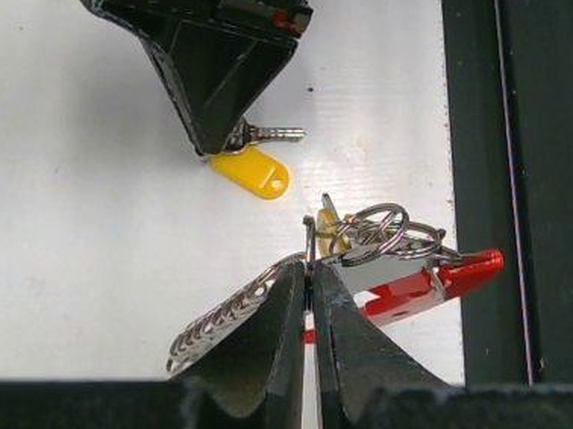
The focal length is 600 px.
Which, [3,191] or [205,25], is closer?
[205,25]

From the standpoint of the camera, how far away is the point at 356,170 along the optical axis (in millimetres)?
331

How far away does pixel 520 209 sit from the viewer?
1.040 feet

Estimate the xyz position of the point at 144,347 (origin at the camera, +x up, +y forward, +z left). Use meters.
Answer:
(-0.070, 0.316, 0.074)

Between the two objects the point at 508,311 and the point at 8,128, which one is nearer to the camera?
the point at 508,311

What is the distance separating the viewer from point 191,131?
29.7 centimetres

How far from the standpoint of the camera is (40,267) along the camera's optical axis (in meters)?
0.332

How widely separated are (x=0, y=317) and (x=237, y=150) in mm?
156

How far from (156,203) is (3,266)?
90 mm

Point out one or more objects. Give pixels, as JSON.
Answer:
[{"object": "grey chain strap", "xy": [219, 319]}, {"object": "keyring", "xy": [347, 255]}]

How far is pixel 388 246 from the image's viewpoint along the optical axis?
0.498 feet

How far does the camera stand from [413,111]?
337 millimetres

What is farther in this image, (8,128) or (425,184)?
(8,128)

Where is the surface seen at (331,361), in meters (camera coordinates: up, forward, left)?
(-0.022, 0.088, -0.007)

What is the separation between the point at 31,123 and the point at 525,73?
11.38 inches

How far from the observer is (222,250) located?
32.5 cm

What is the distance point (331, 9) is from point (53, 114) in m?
0.176

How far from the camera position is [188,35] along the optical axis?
0.799ft
